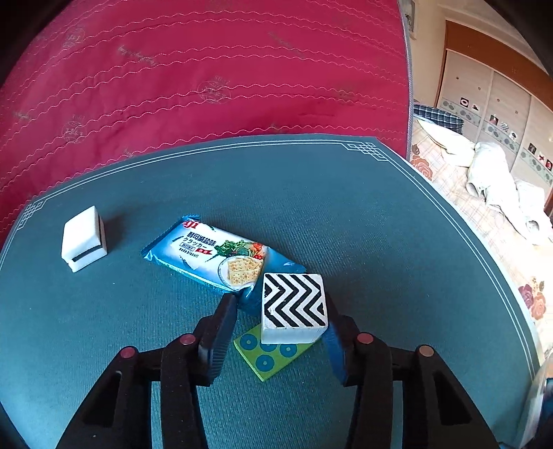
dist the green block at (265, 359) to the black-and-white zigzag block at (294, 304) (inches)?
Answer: 1.5 in.
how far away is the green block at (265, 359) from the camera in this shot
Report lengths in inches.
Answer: 4.1 in.
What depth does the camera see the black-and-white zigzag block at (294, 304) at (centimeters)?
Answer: 9.7 cm.
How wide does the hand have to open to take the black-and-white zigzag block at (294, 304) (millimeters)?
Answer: 30 mm.
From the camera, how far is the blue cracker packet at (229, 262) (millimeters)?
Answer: 134 mm.
